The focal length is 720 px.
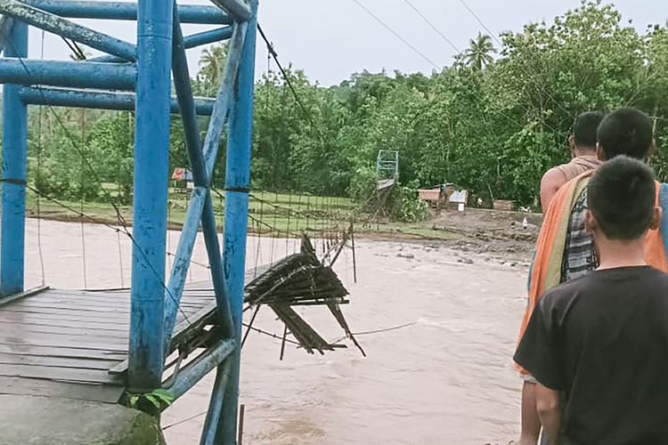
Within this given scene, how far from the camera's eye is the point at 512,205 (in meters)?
27.1

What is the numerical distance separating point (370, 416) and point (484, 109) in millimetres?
23279

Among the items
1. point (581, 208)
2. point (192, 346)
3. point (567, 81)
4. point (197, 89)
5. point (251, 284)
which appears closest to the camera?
point (581, 208)

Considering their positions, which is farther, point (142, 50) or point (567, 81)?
point (567, 81)

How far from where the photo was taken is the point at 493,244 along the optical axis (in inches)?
875

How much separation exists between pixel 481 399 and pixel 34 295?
4.80m

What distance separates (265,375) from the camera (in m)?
7.70

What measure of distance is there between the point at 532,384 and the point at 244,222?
2072 mm

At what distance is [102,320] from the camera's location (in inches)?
137

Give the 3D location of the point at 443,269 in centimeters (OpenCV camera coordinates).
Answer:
(260, 112, 1709)

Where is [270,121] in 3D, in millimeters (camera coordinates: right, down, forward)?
(-1848, -2933, 20781)

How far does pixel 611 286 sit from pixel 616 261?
8cm

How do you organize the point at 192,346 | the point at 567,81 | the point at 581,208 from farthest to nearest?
1. the point at 567,81
2. the point at 192,346
3. the point at 581,208

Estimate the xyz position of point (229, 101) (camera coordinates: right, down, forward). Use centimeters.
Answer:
(-48, -56, 331)

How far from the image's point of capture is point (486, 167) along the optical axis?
28672mm

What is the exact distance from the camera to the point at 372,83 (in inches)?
1623

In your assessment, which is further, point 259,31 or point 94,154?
point 94,154

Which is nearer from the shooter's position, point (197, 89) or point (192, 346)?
point (192, 346)

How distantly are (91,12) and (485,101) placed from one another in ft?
84.9

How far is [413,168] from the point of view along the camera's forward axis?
30.9 m

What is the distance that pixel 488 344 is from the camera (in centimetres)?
984

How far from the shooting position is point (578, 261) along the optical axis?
2363mm

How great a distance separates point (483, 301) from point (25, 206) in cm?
1067
